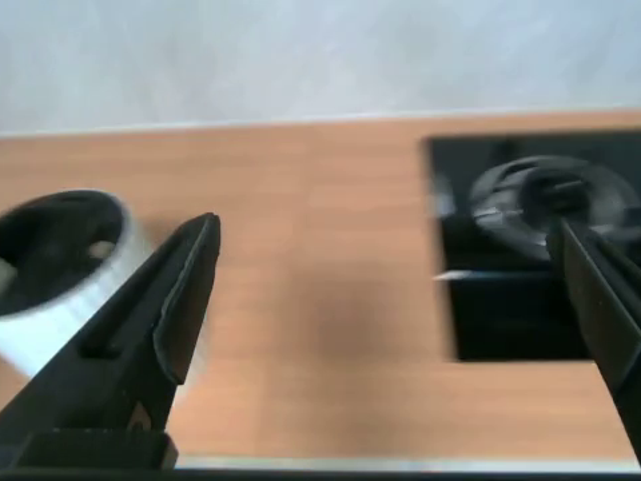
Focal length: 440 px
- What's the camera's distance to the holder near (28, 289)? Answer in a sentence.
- The camera sees the holder near (28, 289) at a depth of 35 cm.
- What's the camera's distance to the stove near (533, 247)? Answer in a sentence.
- The camera sees the stove near (533, 247) at a depth of 58 cm.
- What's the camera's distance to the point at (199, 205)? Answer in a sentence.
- The camera sees the point at (199, 205) at a depth of 72 cm.
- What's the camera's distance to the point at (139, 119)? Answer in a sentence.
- The camera sees the point at (139, 119) at a depth of 89 cm.
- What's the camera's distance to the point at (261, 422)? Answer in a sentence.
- The camera sees the point at (261, 422) at a depth of 47 cm.
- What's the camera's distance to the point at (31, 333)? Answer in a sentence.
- The camera sees the point at (31, 333) at a depth of 35 cm.
